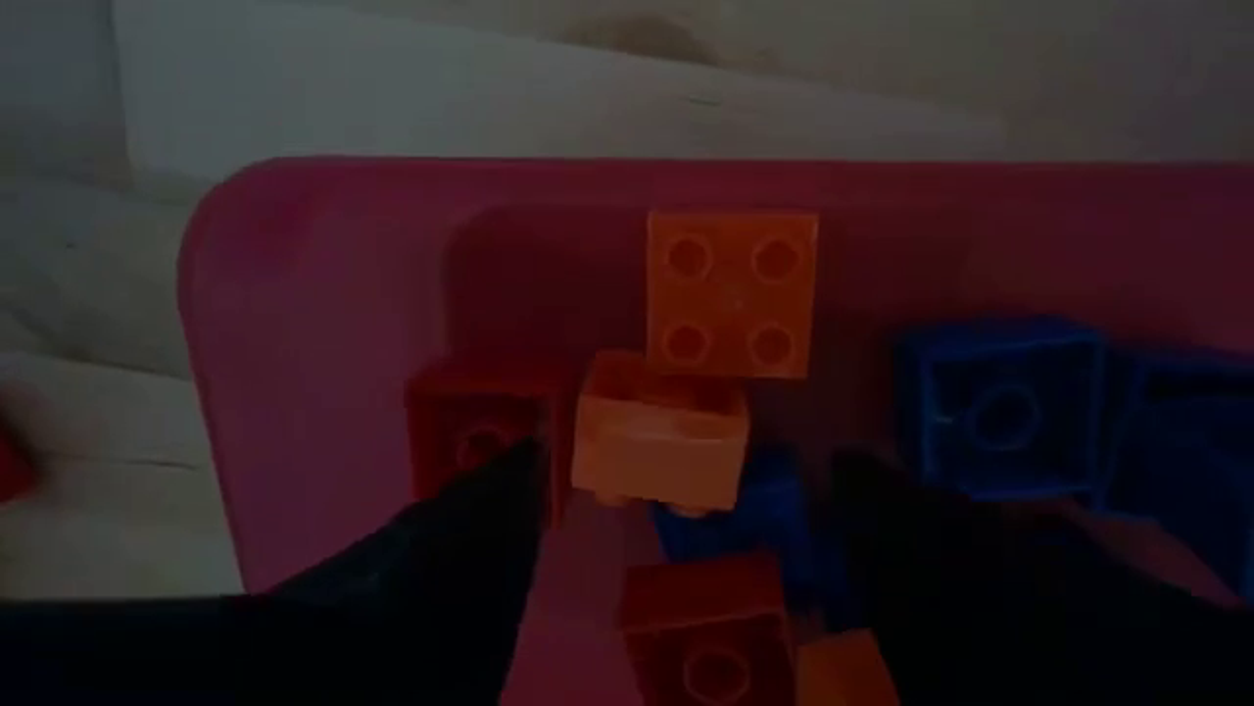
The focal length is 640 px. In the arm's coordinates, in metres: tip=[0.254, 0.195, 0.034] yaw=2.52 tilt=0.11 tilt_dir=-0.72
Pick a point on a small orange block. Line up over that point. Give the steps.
Small orange block: at (663, 436)
Where the gripper would land: (695, 446)
Gap right in the picture ≈ -0.006 m
Gap up in the picture ≈ 0.002 m
Picture right, in the arm's axes = (cos(yaw), sin(yaw)) = (cos(2.52), sin(2.52)) = (-0.813, 0.582)
Picture up, in the arm's axes = (-sin(yaw), cos(yaw)) = (-0.582, -0.813)
Move = gap right · picture right + gap up · picture up = -0.006 · (-0.813, 0.582) + 0.002 · (-0.582, -0.813) = (0.004, -0.005) m
Goal = tip + move = (0.254, 0.195) + (0.004, -0.005) = (0.258, 0.190) m
Length of the move = √(0.004² + (-0.005)²) = 0.006 m
Lined up already (within 0.02 m)? 0.006 < 0.02, so yes
